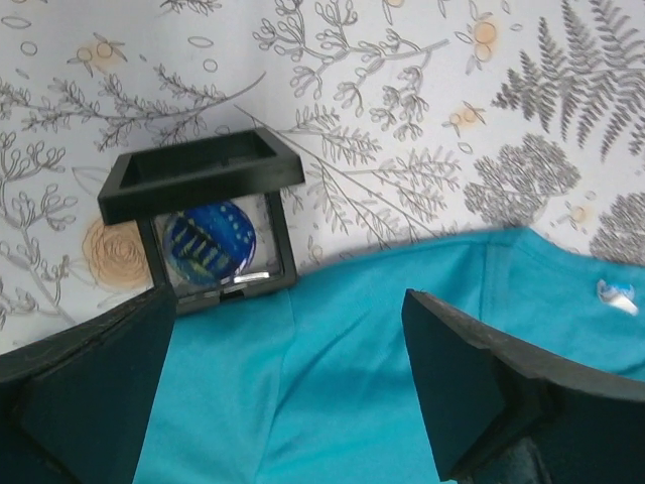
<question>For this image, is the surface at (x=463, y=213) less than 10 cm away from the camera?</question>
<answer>No.</answer>
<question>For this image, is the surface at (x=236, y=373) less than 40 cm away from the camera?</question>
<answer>Yes.</answer>
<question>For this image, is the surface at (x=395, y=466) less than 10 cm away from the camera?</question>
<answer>No.</answer>
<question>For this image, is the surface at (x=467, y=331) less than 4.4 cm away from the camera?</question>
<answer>No.</answer>
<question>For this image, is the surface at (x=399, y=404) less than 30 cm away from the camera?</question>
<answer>Yes.</answer>
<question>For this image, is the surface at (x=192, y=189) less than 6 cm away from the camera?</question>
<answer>No.</answer>
